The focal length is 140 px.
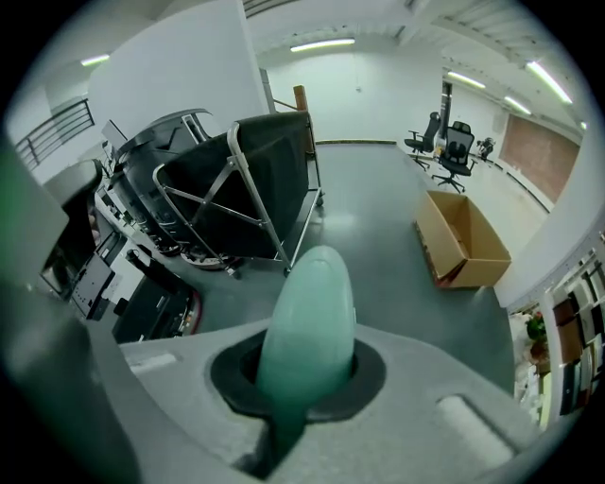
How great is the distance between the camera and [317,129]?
2958 mm

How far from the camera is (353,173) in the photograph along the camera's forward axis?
5.748ft

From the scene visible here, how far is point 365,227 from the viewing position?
1.065 metres

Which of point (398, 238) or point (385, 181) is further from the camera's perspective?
point (385, 181)

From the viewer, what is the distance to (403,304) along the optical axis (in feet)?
2.130

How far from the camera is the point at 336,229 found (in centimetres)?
109.9

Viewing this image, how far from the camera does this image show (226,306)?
81.4 centimetres

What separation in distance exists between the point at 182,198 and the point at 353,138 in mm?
3801

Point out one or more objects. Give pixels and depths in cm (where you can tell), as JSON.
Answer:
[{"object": "black folding cart", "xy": [250, 189], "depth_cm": 37.7}, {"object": "rounded green handle", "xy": [307, 321]}]

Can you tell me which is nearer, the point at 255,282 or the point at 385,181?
the point at 255,282

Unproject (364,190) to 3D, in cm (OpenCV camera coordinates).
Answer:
(65.7, -57.6, 143.0)

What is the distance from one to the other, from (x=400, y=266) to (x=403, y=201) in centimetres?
79.6

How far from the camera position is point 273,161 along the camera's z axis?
48.7 cm

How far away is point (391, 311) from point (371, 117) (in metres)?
3.840

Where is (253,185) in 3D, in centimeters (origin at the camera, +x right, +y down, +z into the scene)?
(-14.1, -16.4, 37.6)

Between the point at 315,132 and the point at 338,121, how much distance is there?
2.088 feet

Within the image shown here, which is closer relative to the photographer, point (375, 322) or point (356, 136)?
point (375, 322)

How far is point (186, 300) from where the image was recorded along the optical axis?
2.367 feet
